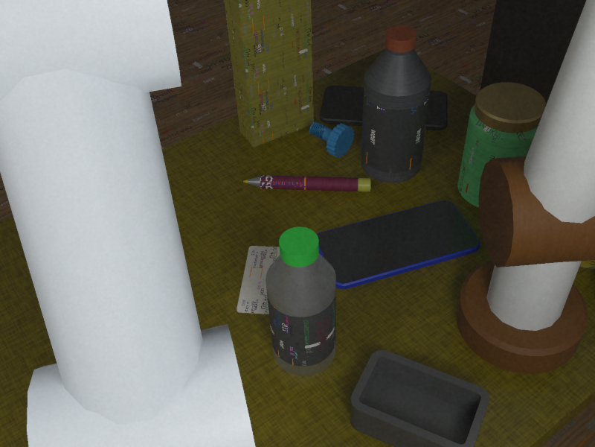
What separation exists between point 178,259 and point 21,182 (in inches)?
2.97

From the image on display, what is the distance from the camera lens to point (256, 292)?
663 millimetres

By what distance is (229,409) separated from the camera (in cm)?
31.3

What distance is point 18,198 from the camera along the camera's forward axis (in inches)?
11.07

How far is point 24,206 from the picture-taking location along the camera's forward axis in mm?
280

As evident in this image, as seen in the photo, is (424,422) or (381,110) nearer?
(424,422)

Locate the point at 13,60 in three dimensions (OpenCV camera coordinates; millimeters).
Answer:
(-104, -59, 250)

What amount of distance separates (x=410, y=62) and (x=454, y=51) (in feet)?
5.257

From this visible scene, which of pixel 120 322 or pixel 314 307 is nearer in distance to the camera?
pixel 120 322

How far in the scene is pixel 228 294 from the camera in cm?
66.3

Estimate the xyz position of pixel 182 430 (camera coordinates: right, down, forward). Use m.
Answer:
(-0.052, 0.093, 0.309)

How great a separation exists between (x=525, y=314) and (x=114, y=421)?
1.231ft

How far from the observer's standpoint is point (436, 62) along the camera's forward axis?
2144 mm

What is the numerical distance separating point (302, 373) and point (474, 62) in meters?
1.756

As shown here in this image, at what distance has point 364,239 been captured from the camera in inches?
27.46

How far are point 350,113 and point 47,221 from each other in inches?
24.09

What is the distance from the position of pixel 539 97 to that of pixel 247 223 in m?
0.323

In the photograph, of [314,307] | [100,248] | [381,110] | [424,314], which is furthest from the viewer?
[381,110]

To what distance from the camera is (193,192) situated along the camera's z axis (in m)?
0.770

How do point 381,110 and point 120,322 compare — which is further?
point 381,110

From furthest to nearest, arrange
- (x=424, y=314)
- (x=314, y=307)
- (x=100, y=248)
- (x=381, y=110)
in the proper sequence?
(x=381, y=110) → (x=424, y=314) → (x=314, y=307) → (x=100, y=248)

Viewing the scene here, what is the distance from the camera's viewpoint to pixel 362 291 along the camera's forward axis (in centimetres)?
66.0

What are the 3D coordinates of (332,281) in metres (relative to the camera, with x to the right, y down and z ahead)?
(0.027, 0.045, 0.537)
